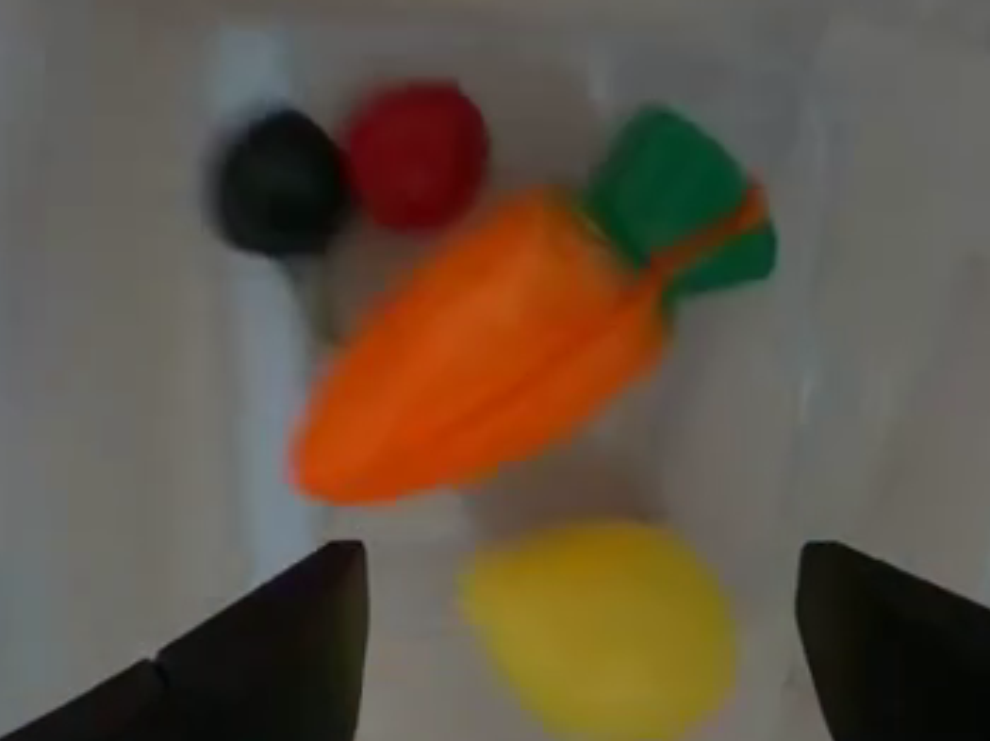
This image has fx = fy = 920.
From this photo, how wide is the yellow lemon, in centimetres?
~4.0 cm
